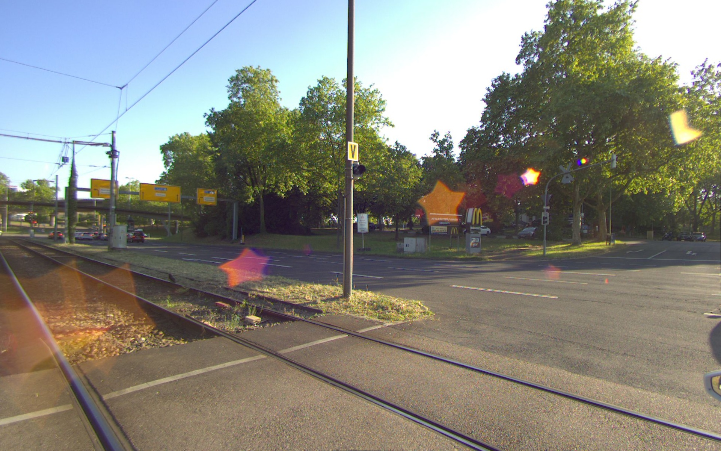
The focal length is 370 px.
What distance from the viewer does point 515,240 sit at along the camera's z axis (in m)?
39.1

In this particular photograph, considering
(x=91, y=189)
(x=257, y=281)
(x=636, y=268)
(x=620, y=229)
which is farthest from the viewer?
(x=620, y=229)

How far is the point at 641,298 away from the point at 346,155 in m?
8.21

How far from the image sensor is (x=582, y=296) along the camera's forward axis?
31.2 ft

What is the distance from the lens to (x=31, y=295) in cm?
909

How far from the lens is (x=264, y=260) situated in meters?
20.1

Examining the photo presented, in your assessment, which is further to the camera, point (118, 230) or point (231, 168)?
point (231, 168)

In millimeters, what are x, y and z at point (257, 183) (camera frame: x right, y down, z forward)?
(-13848, -5574, 48585)

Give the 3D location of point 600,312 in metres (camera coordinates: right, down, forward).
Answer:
(4.79, 1.64, 7.47)

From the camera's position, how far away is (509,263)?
20331 millimetres

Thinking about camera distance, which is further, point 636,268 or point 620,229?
point 620,229

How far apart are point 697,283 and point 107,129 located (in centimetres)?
3293

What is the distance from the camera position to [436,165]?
30584 mm

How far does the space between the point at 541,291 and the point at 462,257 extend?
15.0m

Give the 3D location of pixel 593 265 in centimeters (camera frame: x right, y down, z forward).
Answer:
(1189, 184, 1909)

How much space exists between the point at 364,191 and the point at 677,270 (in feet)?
96.7

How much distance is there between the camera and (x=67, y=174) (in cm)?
3611

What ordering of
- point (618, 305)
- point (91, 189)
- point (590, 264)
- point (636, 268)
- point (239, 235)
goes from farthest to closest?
point (239, 235)
point (91, 189)
point (590, 264)
point (636, 268)
point (618, 305)

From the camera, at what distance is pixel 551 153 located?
92.4 ft

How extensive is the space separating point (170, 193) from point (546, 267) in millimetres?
42873

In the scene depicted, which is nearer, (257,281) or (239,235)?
(257,281)

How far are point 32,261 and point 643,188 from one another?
204 feet

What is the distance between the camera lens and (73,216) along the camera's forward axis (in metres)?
36.4
